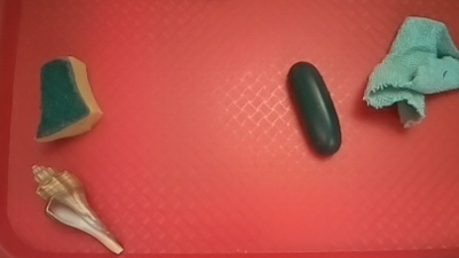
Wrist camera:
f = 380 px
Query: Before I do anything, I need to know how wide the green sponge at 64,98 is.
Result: 4.4 cm
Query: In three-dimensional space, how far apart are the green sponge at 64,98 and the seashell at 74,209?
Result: 8.8 cm
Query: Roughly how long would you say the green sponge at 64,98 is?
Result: 6.4 cm
